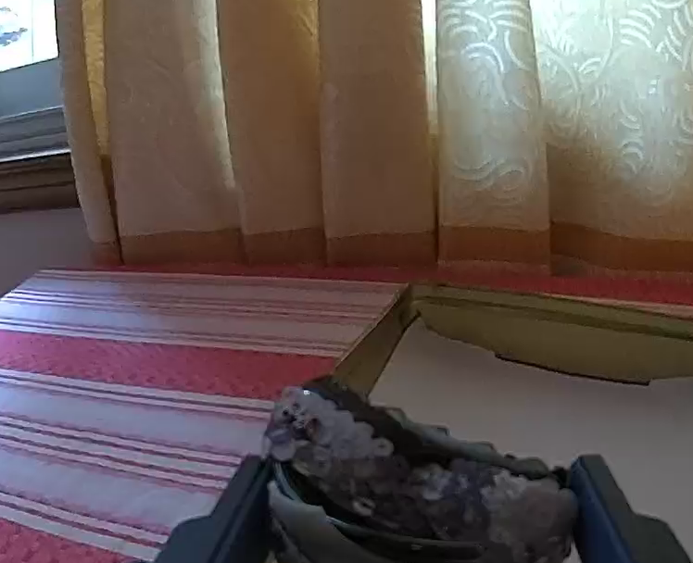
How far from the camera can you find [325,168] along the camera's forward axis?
1.440 ft

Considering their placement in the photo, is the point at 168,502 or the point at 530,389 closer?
the point at 168,502

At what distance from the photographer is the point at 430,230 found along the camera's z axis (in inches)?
17.87

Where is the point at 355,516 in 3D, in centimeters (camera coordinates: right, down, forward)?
(0.1, 4.2, 9.7)

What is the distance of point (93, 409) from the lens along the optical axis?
0.294 meters

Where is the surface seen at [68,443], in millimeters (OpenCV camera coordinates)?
(-150, 82, 267)

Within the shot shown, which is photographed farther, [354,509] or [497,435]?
[497,435]

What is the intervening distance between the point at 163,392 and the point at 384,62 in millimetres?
273

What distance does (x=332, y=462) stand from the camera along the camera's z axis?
0.349ft

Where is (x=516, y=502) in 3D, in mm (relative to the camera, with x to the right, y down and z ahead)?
(31, 41, 95)

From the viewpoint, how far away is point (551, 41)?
0.414 metres

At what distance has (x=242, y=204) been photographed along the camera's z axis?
46.0cm

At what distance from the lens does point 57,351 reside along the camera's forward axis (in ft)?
1.177

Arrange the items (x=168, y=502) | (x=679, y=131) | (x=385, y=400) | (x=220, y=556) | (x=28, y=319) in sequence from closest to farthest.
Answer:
(x=220, y=556)
(x=168, y=502)
(x=385, y=400)
(x=679, y=131)
(x=28, y=319)

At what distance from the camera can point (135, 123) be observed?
0.449 m

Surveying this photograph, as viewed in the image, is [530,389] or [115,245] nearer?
[530,389]

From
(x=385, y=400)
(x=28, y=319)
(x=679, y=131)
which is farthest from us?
(x=28, y=319)

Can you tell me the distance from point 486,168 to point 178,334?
256 millimetres

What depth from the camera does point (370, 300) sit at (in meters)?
0.417

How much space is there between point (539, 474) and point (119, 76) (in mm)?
459

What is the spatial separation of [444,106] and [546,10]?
0.414 ft

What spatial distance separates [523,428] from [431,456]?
0.168 metres

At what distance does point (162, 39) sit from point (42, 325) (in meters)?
0.239
